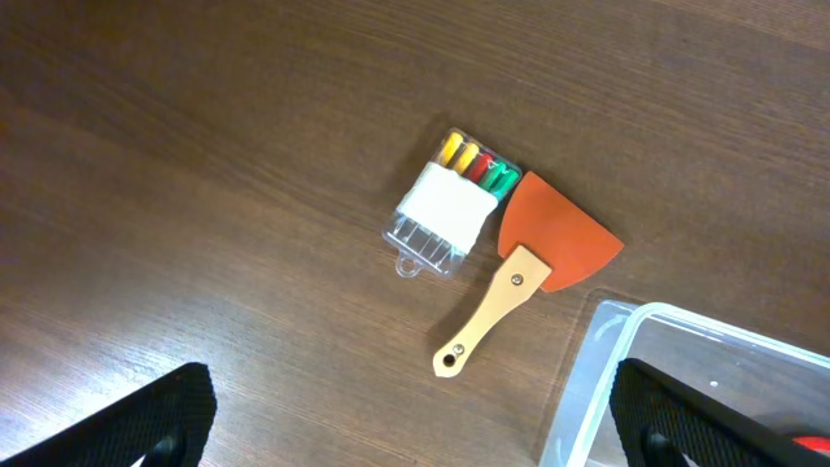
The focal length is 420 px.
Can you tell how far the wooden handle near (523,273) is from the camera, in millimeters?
348 mm
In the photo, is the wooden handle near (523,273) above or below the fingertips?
above
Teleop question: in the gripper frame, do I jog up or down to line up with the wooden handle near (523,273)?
down
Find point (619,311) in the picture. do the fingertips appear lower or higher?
lower
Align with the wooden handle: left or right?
right
